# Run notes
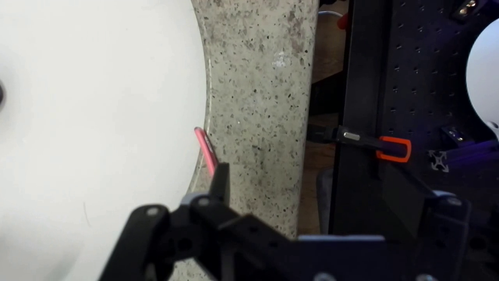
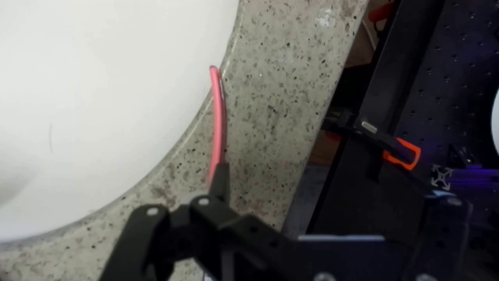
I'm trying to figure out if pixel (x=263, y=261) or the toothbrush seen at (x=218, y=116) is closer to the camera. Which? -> Pixel (x=263, y=261)
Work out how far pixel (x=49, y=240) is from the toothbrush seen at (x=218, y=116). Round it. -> Roughly 17 cm
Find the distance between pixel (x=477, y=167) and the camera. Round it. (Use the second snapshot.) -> Roughly 33 cm
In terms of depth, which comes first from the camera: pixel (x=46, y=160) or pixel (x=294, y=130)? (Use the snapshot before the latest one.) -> Pixel (x=294, y=130)
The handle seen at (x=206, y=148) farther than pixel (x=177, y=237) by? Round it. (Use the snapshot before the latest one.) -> Roughly 15 cm
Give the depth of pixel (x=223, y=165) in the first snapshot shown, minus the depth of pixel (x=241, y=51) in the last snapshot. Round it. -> -7 cm
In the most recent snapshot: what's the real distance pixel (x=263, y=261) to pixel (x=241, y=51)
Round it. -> Roughly 18 cm
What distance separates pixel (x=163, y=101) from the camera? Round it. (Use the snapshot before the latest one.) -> Roughly 29 cm
